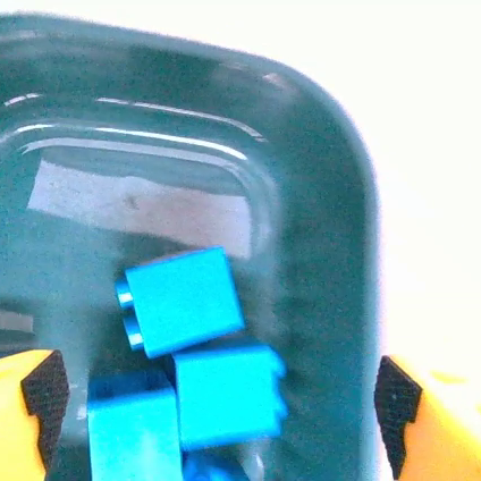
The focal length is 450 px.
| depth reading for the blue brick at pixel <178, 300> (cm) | 16.7 |
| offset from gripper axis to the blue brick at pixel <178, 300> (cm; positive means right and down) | [-1.6, 3.1] |
